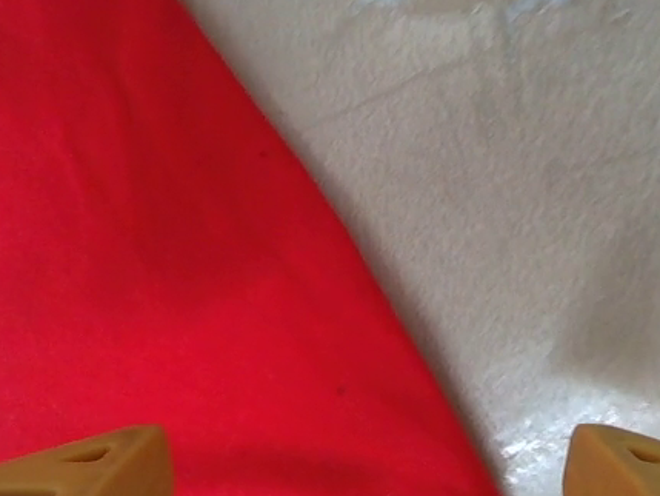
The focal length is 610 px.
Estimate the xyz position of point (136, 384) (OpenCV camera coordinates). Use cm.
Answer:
(-4.2, 3.0, 13.5)

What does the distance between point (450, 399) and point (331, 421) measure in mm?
24

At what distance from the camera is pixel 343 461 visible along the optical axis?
124 mm

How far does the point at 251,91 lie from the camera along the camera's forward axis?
0.353ft

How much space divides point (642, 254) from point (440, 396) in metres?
0.045

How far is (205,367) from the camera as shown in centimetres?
12.8

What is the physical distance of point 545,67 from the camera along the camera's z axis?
9.1 centimetres

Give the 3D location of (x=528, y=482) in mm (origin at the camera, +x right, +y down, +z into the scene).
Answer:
(38, 45, 115)

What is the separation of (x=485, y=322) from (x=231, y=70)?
0.209 ft

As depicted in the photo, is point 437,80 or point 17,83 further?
point 17,83

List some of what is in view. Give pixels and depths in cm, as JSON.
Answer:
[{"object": "hem", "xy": [322, 254], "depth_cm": 11.3}]

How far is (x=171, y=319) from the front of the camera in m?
0.127

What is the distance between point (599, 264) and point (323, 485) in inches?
2.81

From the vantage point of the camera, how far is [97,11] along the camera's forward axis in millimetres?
110

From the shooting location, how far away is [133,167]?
4.63 inches

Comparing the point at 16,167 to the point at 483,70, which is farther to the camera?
the point at 16,167

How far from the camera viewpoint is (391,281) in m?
0.111
